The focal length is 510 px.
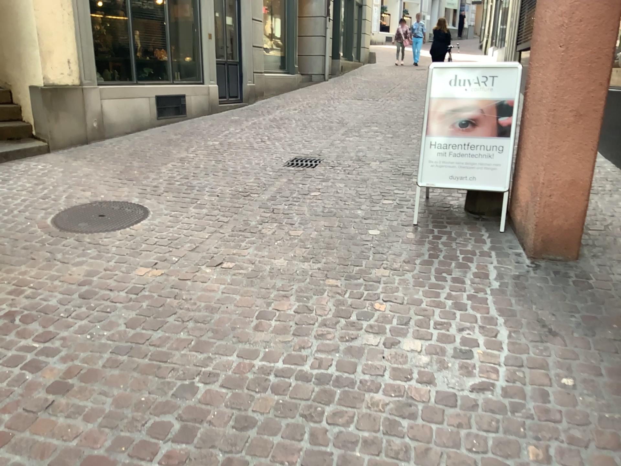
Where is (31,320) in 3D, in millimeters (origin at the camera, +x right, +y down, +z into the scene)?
(-1421, 452, 2668)

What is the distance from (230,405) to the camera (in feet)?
6.72

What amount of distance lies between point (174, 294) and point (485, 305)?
1.71 m

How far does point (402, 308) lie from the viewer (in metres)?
2.70

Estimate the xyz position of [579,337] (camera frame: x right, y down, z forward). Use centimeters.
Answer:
(129, 49, 241)

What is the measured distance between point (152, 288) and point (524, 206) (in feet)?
7.57

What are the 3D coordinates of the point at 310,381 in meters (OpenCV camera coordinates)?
(0.02, 0.63, 2.18)

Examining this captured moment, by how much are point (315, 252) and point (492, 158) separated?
4.67ft

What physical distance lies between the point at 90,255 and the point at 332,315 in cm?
179

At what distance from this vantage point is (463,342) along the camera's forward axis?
7.84ft

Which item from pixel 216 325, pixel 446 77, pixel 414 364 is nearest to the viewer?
pixel 414 364

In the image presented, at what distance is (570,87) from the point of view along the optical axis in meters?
2.91

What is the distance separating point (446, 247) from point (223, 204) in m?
1.94

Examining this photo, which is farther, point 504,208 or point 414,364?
point 504,208

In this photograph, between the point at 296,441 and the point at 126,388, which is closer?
the point at 296,441

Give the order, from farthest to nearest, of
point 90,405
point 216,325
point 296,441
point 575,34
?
point 575,34 > point 216,325 > point 90,405 > point 296,441

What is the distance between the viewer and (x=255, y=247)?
354cm

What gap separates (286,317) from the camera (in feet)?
8.72

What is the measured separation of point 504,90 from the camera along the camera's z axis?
11.6ft

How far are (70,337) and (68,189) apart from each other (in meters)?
2.64

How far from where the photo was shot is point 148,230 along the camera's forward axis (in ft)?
12.6

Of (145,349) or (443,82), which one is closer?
(145,349)

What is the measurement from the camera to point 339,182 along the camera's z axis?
4.89 m
